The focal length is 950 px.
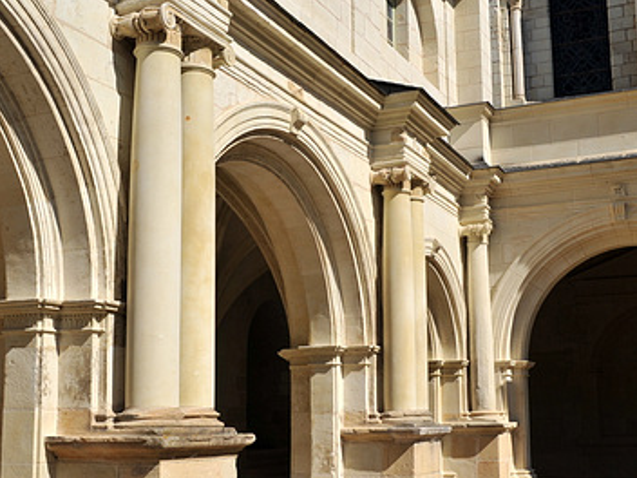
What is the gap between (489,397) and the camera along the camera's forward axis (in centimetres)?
1334

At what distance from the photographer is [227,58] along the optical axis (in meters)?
7.66

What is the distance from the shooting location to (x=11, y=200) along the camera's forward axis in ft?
20.8

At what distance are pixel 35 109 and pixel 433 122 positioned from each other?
601cm

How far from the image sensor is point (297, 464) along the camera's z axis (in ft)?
33.5

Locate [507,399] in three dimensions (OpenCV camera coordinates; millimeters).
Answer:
(2795, 2367, 13908)

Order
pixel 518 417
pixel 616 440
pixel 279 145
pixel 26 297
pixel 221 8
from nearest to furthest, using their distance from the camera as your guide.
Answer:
pixel 26 297 → pixel 221 8 → pixel 279 145 → pixel 518 417 → pixel 616 440

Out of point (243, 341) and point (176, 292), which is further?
point (243, 341)

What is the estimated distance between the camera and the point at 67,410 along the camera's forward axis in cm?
629

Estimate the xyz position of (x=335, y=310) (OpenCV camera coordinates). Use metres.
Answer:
(0.19, 0.77, 10.29)

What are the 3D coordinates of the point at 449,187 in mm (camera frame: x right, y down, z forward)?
(1866, -731, 13539)

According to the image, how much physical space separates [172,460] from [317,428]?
4117mm

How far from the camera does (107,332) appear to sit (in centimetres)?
638

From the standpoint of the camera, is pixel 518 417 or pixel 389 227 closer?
pixel 389 227

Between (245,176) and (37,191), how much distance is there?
3.65 m

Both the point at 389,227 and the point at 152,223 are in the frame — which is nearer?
the point at 152,223

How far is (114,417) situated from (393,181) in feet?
17.7

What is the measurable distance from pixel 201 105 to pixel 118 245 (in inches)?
48.4

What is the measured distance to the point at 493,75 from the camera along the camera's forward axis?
52.5 feet

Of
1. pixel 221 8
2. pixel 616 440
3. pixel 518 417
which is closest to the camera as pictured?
pixel 221 8

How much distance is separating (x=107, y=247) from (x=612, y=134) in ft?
31.3

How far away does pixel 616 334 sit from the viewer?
1984cm

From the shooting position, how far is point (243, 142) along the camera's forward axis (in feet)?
30.1
